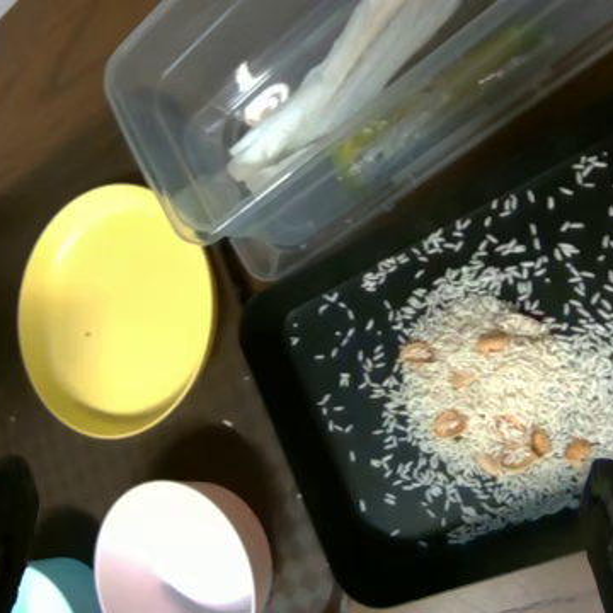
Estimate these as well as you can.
1. The white bowl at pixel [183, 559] right of the gripper? Yes or no?
no
2. How far from the tips of my gripper is the yellow plate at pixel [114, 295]?
approximately 359 millimetres
3. What advance is still needed to bring the fingertips level with the white bowl?
approximately 199 millimetres
4. Am I supposed to move up or down in my camera frame to point at the white bowl?
down
